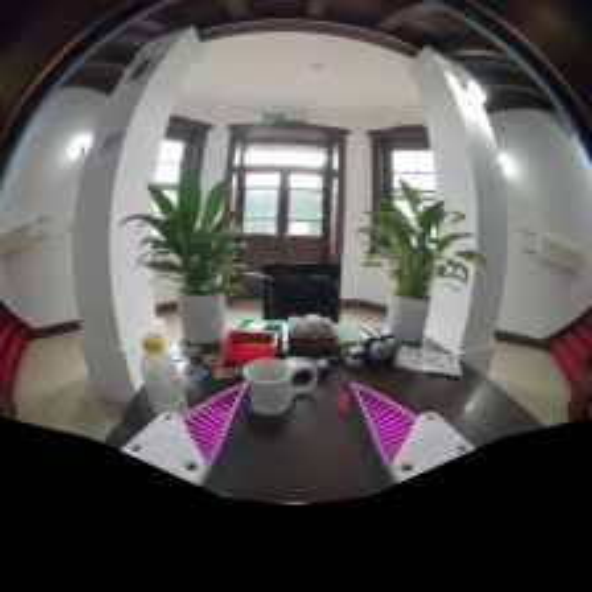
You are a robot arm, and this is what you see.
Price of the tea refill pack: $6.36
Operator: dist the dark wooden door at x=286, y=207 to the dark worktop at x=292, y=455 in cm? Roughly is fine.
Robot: 371
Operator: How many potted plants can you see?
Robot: There are two potted plants.
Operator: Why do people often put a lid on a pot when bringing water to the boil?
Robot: A lid keeps the heat in, so the water boils faster.
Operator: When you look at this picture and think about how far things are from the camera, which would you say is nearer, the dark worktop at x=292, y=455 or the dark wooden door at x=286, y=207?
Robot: dark worktop
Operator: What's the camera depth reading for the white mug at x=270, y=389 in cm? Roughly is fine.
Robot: 37
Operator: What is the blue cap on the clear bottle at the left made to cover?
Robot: The cap on that bottle is yellow, not blue, and it covers the bottle's mouth.
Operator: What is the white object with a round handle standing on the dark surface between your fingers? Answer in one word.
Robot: Mug
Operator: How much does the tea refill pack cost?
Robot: The tea refill pack costs $6.36.
